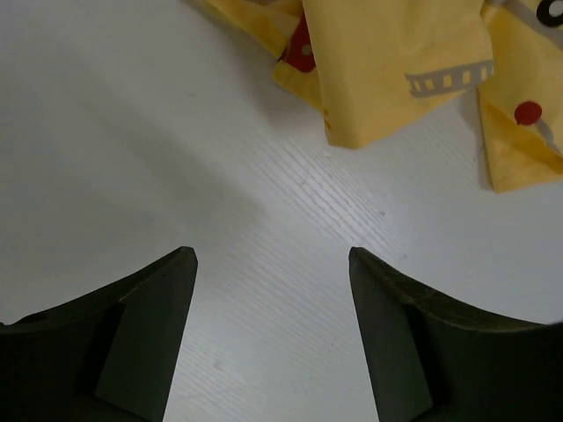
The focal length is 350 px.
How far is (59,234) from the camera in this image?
0.615 feet

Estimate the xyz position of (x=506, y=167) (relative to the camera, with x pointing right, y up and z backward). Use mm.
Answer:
(156, 34, -240)

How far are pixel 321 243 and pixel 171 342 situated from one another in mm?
128

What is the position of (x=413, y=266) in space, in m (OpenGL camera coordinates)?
(0.093, -0.037, -0.247)

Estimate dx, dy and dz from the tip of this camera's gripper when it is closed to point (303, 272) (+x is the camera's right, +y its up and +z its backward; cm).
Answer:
(1.9, -2.1, -7.7)

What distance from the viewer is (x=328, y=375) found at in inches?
9.75

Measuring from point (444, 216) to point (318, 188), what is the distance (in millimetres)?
99

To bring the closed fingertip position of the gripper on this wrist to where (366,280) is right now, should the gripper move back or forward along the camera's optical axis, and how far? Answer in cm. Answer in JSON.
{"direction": "back", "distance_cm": 3.2}

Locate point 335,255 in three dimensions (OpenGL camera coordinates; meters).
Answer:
(0.034, -0.026, -0.230)

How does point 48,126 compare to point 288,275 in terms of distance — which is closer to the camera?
point 48,126

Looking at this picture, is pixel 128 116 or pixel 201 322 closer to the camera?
pixel 128 116

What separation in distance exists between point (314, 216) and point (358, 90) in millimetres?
94

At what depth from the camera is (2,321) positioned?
0.622 feet

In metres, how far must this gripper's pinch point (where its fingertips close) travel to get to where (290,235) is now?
0.071

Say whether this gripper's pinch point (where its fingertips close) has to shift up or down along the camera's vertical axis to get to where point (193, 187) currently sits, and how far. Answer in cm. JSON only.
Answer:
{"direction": "up", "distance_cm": 3.3}

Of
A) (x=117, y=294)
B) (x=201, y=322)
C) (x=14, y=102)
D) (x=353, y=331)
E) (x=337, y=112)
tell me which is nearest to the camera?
(x=117, y=294)

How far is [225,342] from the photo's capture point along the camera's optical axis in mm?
224

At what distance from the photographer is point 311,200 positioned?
218mm

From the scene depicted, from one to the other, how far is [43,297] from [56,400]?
16.0 centimetres

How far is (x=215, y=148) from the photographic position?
7.80 inches

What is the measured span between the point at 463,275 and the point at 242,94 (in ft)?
0.681

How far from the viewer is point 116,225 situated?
0.194m

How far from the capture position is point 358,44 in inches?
5.65

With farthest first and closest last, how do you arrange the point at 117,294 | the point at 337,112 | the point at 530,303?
1. the point at 530,303
2. the point at 337,112
3. the point at 117,294

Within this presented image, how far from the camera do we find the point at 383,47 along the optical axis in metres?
0.154

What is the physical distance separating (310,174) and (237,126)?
0.172 feet

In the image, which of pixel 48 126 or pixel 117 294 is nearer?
pixel 117 294
